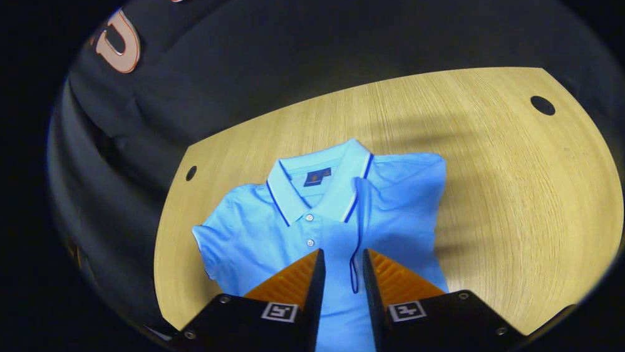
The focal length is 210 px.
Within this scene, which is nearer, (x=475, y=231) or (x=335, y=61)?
(x=475, y=231)

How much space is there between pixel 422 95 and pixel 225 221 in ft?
1.310

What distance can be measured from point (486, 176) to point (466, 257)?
0.106 meters

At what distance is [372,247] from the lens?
0.193 m

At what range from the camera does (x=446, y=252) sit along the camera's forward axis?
0.508 ft

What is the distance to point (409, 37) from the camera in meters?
0.208

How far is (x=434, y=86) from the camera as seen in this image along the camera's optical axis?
259 millimetres

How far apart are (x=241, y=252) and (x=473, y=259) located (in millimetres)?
296

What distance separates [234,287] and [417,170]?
313 millimetres

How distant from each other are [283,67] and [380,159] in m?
0.245

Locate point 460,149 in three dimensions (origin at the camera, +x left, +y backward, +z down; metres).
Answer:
(-0.180, -0.196, -0.035)

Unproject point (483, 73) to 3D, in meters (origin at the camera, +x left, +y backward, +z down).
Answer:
(-0.302, -0.216, -0.211)

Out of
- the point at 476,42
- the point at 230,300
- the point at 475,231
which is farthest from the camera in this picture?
the point at 476,42

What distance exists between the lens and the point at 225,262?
274 millimetres

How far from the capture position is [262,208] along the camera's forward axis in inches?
11.24

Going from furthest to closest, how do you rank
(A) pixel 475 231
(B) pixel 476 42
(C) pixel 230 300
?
(B) pixel 476 42, (A) pixel 475 231, (C) pixel 230 300

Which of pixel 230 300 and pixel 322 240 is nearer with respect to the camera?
pixel 230 300

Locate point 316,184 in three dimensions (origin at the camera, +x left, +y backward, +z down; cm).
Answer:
(-0.5, -27.1, 1.3)

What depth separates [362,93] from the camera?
32.6 cm

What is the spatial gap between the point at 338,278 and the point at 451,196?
16.0 cm

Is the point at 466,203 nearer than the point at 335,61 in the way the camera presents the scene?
Yes

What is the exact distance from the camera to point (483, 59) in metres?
0.199

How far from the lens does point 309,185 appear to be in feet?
0.906
